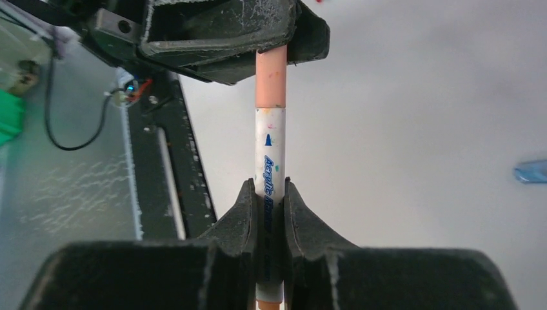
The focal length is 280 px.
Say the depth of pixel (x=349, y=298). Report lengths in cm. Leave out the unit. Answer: 3.1
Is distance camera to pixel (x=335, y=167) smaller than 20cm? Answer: no
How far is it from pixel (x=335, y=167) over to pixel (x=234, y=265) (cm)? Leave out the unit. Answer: 30.6
